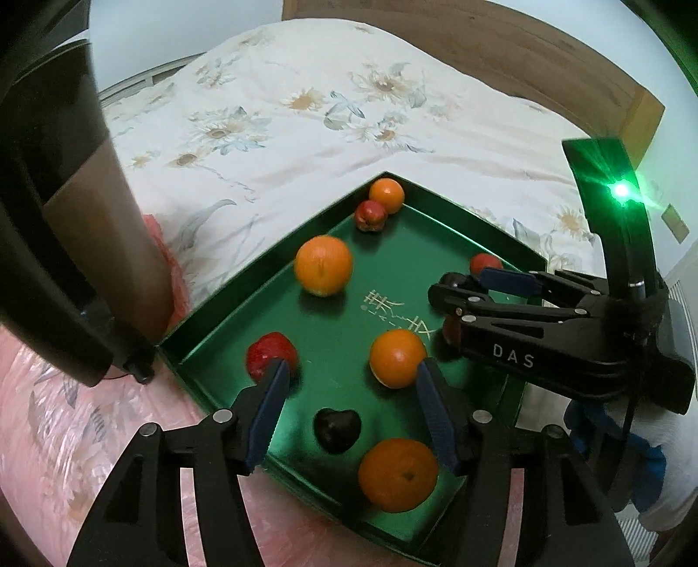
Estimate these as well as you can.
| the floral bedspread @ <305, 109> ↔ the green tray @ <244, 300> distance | 43 centimetres |
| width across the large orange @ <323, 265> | 4 centimetres |
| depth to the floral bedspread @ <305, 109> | 43 centimetres |
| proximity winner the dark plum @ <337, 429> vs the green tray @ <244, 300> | the dark plum |
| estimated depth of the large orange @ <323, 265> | 18 centimetres |
